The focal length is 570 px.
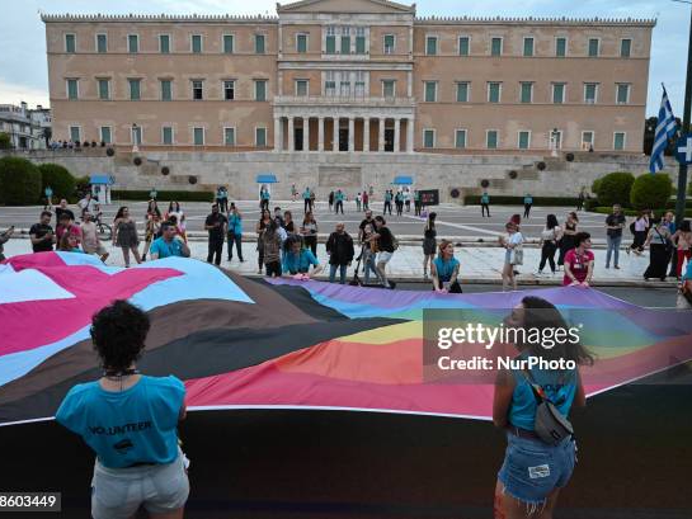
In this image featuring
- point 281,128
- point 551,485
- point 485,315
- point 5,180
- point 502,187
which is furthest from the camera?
point 281,128

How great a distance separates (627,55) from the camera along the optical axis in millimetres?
57679

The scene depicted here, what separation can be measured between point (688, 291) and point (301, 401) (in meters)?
5.16

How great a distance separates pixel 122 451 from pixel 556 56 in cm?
6425

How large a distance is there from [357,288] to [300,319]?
70.4 inches

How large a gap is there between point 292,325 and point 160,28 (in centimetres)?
6205

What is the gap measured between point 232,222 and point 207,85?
49.9m

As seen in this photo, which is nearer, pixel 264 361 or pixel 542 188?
pixel 264 361

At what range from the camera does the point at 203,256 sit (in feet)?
52.6

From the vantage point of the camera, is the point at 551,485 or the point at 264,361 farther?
the point at 264,361

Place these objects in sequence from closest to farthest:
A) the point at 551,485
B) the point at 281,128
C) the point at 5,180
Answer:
the point at 551,485
the point at 5,180
the point at 281,128

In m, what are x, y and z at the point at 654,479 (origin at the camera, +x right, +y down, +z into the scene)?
(2.23, 1.59, 4.07)

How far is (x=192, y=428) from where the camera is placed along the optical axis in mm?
4805

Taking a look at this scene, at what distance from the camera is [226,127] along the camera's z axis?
6051 centimetres

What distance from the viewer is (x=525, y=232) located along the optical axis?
76.3 ft

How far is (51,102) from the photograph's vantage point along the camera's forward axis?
2363 inches

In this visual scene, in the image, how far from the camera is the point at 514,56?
5869 centimetres

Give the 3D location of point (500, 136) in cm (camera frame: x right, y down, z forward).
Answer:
(1637, -1301, 5971)

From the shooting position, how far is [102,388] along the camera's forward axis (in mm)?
2404

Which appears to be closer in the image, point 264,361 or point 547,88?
point 264,361

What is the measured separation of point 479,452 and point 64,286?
453 cm

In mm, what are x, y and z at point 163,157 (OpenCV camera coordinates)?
(-15011, -8340, 46753)

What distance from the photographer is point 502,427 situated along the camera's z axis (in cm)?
276
